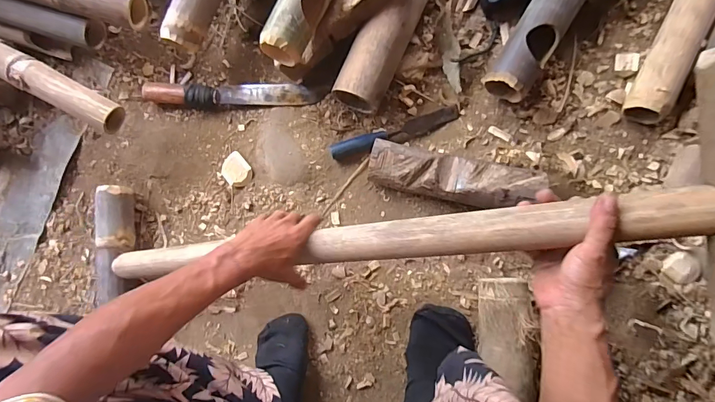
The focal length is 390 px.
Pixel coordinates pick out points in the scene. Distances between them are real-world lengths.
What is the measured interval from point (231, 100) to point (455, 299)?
1.746ft

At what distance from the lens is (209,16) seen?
2.142 ft

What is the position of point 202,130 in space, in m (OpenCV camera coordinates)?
(-0.295, -0.133, 0.717)

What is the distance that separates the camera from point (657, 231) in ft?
1.251

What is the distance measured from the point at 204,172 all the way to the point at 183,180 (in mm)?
43

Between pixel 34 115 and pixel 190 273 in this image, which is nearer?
pixel 190 273

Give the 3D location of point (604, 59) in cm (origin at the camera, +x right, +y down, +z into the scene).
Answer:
(39.5, -22.7, 66.8)

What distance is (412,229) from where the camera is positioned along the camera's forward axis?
471mm

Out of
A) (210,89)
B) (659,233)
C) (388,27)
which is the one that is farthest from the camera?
(210,89)

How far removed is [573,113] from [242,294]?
0.632 metres

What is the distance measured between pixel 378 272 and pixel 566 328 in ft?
1.053

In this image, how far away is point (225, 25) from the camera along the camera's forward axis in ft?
2.417

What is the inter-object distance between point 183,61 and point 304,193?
358 millimetres

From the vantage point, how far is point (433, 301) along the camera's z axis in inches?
25.45

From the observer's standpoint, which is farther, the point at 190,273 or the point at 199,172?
the point at 199,172

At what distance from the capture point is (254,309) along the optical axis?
668 mm

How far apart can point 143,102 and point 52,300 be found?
42.3 cm

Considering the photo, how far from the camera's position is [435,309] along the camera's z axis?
2.049ft

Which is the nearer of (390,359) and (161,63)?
(390,359)

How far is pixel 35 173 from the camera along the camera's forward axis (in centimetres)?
71.7

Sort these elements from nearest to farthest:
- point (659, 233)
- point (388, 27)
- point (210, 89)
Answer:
point (659, 233) < point (388, 27) < point (210, 89)

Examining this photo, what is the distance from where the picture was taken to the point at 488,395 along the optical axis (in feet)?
0.997

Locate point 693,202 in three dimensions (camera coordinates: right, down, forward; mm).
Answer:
(299, 3, 369)
